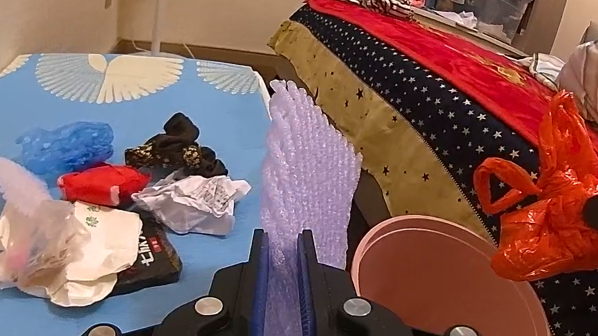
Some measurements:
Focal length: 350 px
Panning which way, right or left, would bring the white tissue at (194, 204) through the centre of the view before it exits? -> left
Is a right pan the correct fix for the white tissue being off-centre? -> no
